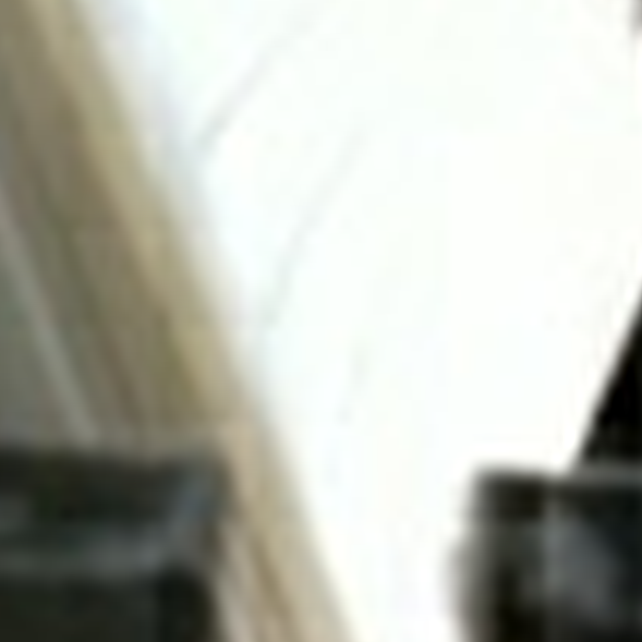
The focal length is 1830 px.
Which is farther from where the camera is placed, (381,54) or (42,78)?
(381,54)

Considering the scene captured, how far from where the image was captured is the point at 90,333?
0.069m

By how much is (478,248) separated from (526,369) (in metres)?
0.011

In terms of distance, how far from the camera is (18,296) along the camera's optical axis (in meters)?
0.069

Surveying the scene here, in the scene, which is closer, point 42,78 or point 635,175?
point 42,78

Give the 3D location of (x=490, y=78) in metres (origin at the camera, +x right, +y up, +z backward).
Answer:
(0.012, 0.018, -0.135)

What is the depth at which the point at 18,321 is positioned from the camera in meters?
0.069

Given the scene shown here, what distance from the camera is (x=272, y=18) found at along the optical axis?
0.095 meters

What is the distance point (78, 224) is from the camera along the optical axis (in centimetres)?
6.7

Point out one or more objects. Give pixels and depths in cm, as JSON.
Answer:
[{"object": "book", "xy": [345, 163], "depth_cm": 10.2}]

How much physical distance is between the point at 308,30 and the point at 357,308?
0.016 meters

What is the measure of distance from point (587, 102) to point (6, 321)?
101 millimetres

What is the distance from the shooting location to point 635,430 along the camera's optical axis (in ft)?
2.230

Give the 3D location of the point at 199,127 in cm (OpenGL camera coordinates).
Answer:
(-0.5, 0.9, -8.2)

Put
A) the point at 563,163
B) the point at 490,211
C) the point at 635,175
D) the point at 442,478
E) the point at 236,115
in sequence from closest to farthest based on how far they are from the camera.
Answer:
the point at 236,115 < the point at 442,478 < the point at 490,211 < the point at 563,163 < the point at 635,175

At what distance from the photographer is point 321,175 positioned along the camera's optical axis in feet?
0.321

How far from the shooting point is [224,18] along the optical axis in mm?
88
